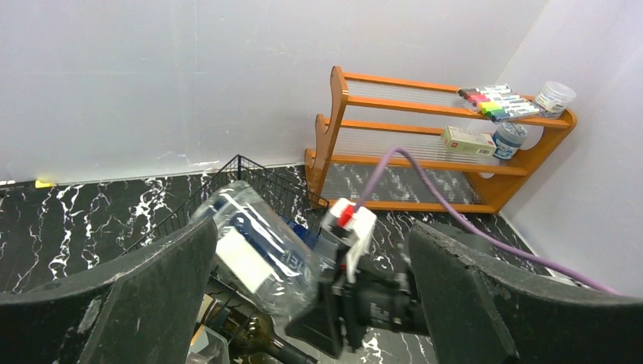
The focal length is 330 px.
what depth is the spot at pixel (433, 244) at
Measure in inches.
Close to 4.6 inches.
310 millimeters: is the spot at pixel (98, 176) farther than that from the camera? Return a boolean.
True
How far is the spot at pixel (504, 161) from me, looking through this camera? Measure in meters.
About 0.771 meters from the camera.
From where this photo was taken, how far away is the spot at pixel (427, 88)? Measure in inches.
25.3 inches or so.
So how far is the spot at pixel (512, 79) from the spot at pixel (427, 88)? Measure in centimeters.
roughly 37.6 centimeters
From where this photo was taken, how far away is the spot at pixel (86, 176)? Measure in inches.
27.3 inches, roughly.
